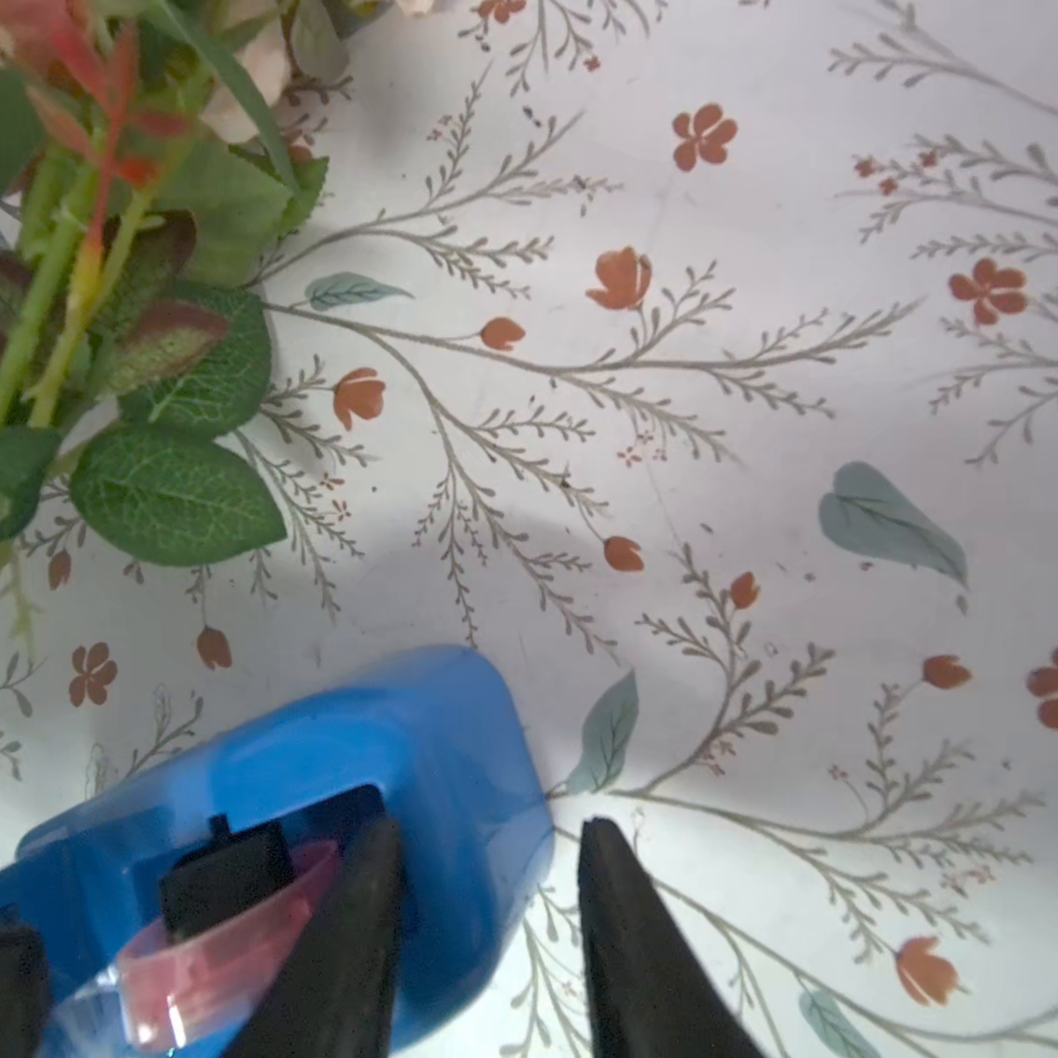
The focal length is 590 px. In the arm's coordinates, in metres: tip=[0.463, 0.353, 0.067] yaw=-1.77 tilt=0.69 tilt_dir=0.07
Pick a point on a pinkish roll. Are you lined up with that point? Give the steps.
Pinkish roll: at (222, 952)
Where the gripper would land if lowered straight down: (503, 844)
Error right in the image ≈ -0.034 m
Error up in the image ≈ -0.008 m
Image right, in the arm's axes = (cos(yaw), sin(yaw)) = (cos(-1.77), sin(-1.77)) = (-0.198, -0.980)
Image up, in the arm's axes = (-sin(yaw), cos(yaw)) = (0.980, -0.198)
Move = error right × image right + error up × image up = -0.034 × (-0.198, -0.980) + (-0.008) × (0.980, -0.198) = (-0.001, 0.035) m
New position = tip + move = (0.463, 0.353) + (-0.001, 0.035) = (0.462, 0.388) m
Length of the move = √((-0.001)² + 0.035²) = 0.035 m
Lined up (within 0.02 m)? 0.035 ≥ 0.02, so no
